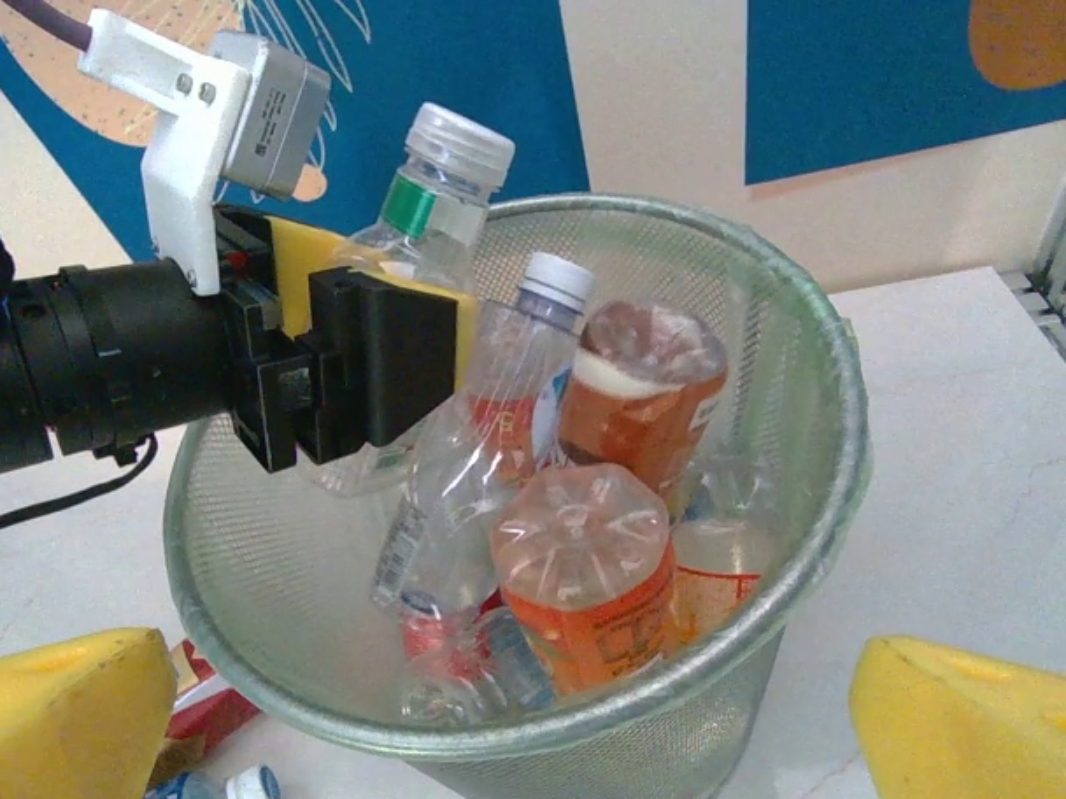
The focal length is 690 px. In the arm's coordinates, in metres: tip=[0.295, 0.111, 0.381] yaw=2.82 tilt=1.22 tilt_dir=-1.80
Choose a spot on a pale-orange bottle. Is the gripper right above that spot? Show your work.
Pale-orange bottle: at (584, 561)
Going straight down, the gripper lands: below the picture
Error right in the picture ~ 0.000 m
Error up in the picture ~ 0.077 m
Picture right, in the arm's axes = (cos(yaw), sin(yaw)) = (cos(2.82), sin(2.82)) = (-0.949, 0.316)
Picture up, in the arm's axes = (-sin(yaw), cos(yaw)) = (-0.316, -0.949)
Move = error right * picture right + error up * picture up = 0.000 * (-0.949, 0.316) + 0.077 * (-0.316, -0.949) = (-0.024, -0.073) m
New position = tip + move = (0.295, 0.111) + (-0.024, -0.073) = (0.271, 0.038) m
Distance to move = sqrt((-0.024)**2 + (-0.073)**2) = 0.077 m
Lined up (within 0.02 m)? 0.077 >= 0.02, so no
